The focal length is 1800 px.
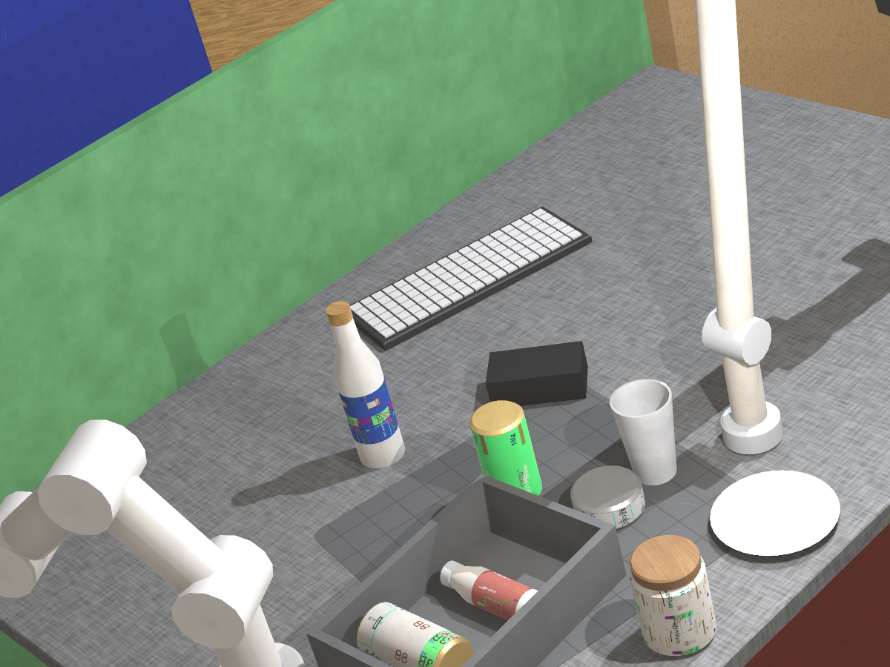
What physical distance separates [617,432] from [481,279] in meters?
0.42

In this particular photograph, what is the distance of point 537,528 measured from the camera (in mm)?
2090

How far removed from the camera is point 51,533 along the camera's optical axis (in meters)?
1.93

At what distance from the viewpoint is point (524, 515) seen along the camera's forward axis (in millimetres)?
2093

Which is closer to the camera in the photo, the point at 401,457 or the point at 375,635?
the point at 375,635

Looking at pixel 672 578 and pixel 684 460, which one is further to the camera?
pixel 684 460

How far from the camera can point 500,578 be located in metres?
2.01

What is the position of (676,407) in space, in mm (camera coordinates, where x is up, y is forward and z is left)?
(-94, 2273, -291)

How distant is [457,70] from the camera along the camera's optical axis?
9.075ft

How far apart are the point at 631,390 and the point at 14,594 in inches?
29.60

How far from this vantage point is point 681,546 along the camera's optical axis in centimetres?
189.5

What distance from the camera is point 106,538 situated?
2315 mm

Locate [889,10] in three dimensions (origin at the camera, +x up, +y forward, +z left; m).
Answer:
(0.385, 2.145, -0.529)

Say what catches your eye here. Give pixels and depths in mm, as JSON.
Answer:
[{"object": "can", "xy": [505, 445], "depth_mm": 2121}]

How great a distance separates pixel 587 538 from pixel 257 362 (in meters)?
0.72

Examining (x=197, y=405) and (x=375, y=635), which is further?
(x=197, y=405)

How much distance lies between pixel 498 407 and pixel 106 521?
524mm

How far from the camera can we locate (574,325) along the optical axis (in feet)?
8.12
